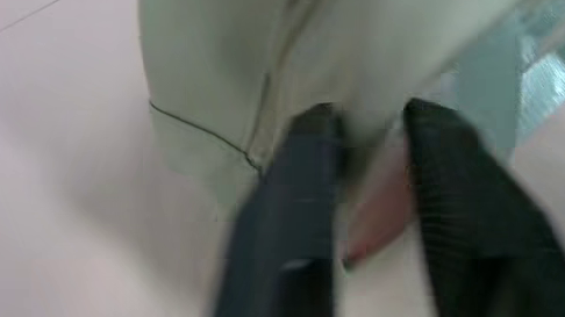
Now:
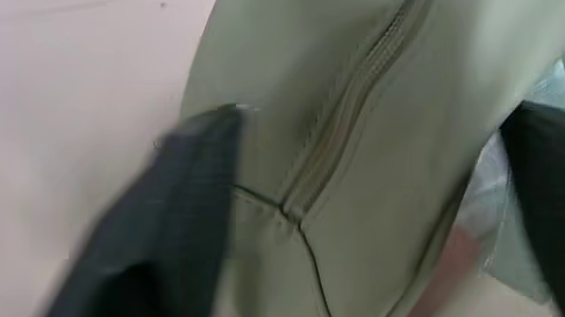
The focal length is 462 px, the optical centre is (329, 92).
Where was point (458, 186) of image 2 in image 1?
on the gripper
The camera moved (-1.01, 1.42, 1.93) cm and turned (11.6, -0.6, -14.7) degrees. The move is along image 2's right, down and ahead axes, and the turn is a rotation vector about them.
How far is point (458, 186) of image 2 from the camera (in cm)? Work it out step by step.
In image 1: it moves with the camera, so can't triangulate
Estimated depth ≈ 8.6 cm
